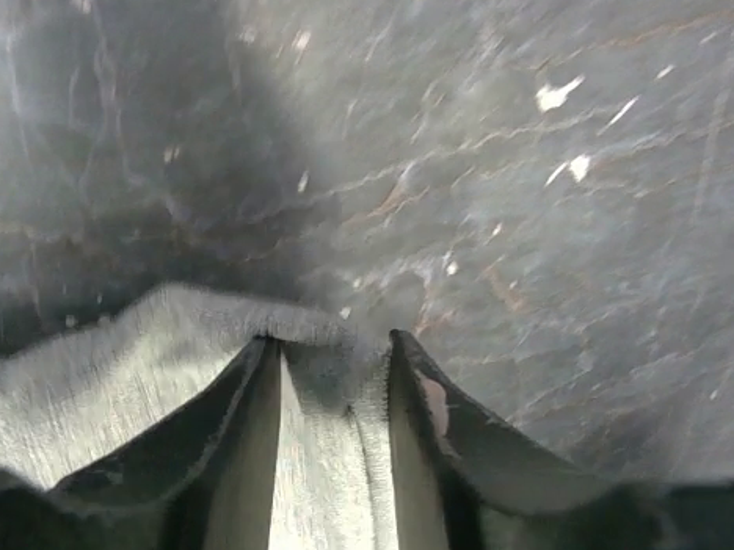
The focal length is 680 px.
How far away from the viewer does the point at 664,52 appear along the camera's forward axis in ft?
0.542

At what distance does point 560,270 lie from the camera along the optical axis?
0.660 feet

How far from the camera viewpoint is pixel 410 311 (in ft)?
0.621

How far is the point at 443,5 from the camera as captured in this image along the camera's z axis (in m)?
0.137

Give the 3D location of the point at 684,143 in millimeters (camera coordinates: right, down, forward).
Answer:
(87, -36, 187)

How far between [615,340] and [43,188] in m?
0.186

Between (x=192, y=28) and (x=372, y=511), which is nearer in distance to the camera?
(x=192, y=28)

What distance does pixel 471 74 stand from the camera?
150mm

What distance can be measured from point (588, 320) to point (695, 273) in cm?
4.0

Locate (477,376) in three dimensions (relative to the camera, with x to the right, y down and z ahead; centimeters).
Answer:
(3.5, 3.3, 21.9)

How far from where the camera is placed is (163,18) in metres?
0.119

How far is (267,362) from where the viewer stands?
125 mm

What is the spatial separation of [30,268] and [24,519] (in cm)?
12.0

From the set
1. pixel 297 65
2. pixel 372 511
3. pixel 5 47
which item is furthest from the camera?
pixel 372 511

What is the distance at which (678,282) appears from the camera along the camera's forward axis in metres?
0.227

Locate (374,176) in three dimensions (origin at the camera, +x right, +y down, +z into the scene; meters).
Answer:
(0.001, -0.023, 0.157)

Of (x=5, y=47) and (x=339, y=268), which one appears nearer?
(x=5, y=47)

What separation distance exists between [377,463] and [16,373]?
0.350 feet

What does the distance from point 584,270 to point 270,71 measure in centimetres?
11.8

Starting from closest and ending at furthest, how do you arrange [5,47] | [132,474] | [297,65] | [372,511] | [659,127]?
1. [132,474]
2. [5,47]
3. [297,65]
4. [659,127]
5. [372,511]

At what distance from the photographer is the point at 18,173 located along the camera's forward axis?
127 millimetres

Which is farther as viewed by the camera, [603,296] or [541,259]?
[603,296]
